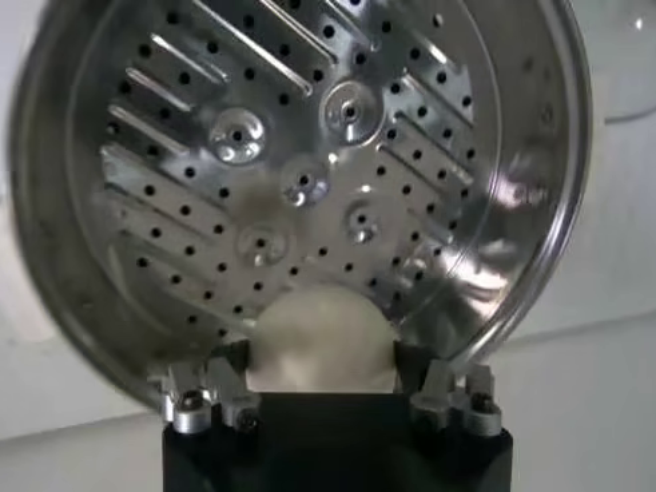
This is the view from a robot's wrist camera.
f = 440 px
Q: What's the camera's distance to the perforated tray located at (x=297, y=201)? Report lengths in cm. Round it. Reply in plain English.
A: Along the camera's viewing axis, the perforated tray located at (x=297, y=201) is 29 centimetres out.
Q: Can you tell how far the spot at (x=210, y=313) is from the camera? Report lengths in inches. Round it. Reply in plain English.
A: The distance between the lens and the spot at (x=210, y=313) is 12 inches.
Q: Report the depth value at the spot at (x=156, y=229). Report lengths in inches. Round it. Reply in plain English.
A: From where the picture was taken, the spot at (x=156, y=229) is about 11 inches away.
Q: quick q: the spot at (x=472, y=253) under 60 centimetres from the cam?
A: Yes
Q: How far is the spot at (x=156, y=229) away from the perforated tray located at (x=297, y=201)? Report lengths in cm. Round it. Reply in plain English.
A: A straight line from the spot at (x=156, y=229) to the perforated tray located at (x=297, y=201) would be 9 centimetres long.
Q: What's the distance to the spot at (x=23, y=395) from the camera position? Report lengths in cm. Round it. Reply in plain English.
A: Relative to the camera, the spot at (x=23, y=395) sits at a depth of 45 centimetres.
